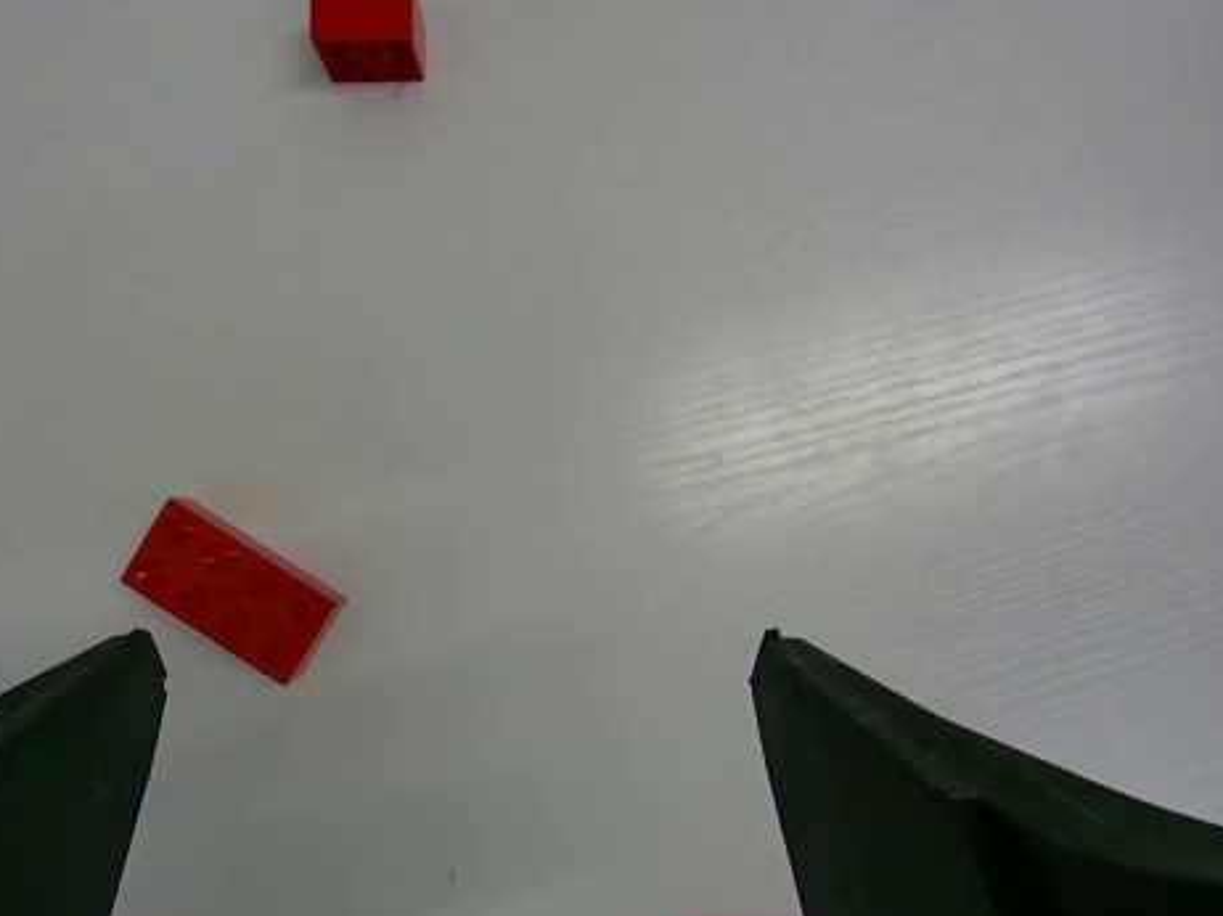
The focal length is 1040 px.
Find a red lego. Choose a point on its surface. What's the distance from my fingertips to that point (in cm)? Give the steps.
Where the fingertips would meet: at (452, 657), depth: about 14.9 cm
Red lego: at (199, 567), depth: about 32.6 cm
Ahead = object depth - fingertip depth = 32.6 - 14.9 = 17.7 cm
Right of the fingertips: about -8.8 cm
Down from the fingertips: about -0.6 cm
Total distance = sqrt(ahead^2 + right^2 + down^2) = sqrt(17.7^2 + (-8.8)^2 + (-0.6)^2) = 19.8 cm
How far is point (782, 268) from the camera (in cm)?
33.3
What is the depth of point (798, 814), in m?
0.130
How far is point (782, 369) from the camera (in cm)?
33.3
